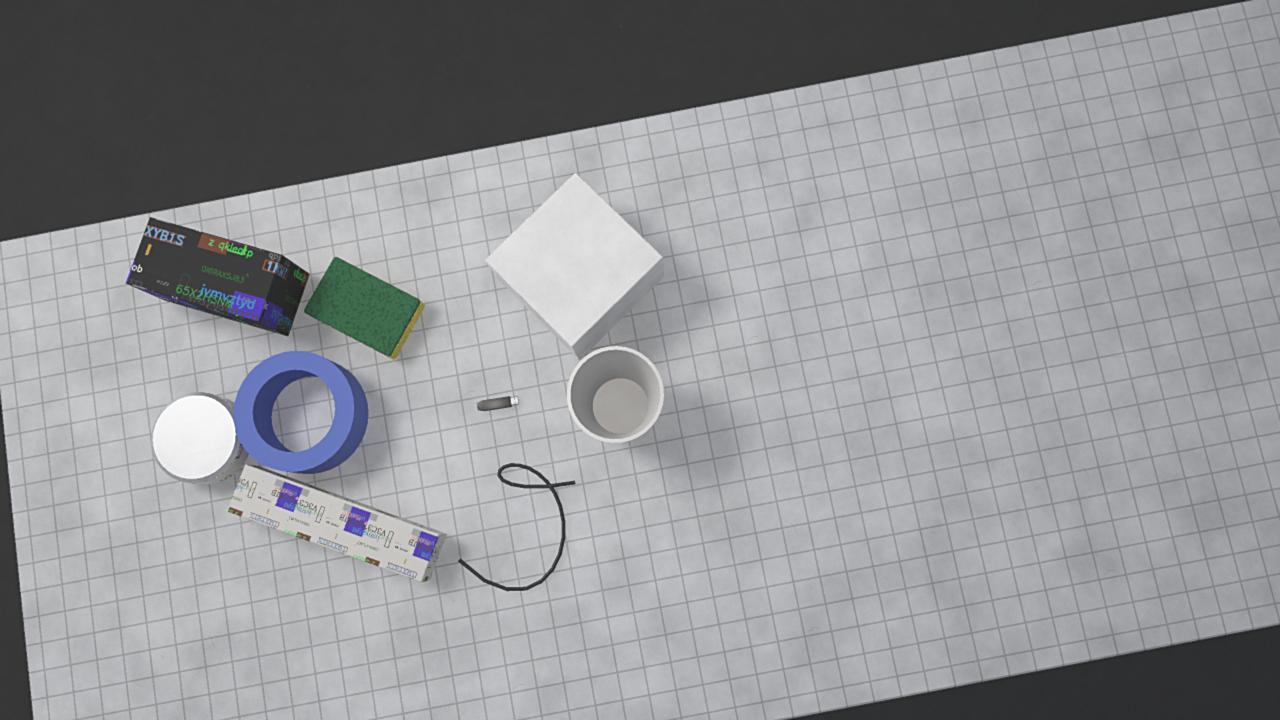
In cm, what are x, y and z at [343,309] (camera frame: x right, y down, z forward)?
(-28.1, -4.8, 103.5)

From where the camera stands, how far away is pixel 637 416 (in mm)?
1033

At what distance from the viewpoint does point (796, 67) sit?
70.02 inches

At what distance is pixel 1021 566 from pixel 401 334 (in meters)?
0.62

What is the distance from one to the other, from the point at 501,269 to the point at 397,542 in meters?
0.27

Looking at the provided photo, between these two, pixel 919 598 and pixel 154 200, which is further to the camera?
pixel 154 200

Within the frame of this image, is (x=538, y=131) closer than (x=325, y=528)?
No

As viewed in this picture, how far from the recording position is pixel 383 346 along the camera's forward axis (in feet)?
3.37

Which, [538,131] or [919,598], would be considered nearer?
[919,598]

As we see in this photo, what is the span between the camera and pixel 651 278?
101.0cm

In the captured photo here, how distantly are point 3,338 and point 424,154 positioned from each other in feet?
2.69

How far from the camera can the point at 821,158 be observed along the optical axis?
106.9 cm

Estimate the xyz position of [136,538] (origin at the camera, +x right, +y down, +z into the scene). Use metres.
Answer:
(-0.477, 0.169, 1.034)

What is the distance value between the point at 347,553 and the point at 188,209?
15.07 inches

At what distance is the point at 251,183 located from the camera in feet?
5.83

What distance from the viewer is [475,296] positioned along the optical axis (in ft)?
3.47

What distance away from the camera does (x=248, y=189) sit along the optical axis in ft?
5.83

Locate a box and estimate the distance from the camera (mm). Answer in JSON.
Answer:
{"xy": [577, 266], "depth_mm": 976}
